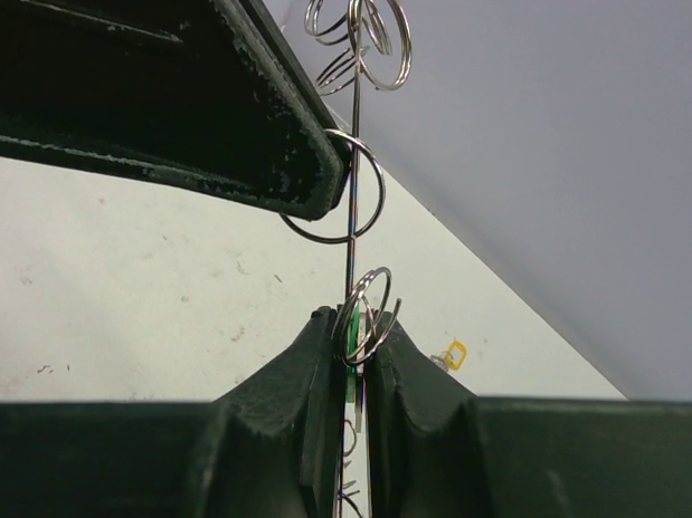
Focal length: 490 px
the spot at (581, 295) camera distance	755 mm.
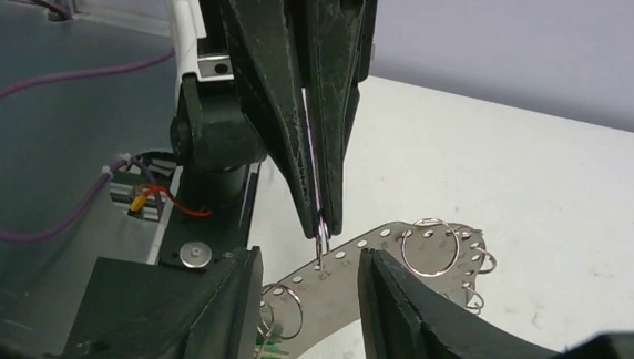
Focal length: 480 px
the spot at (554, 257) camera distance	570 mm.
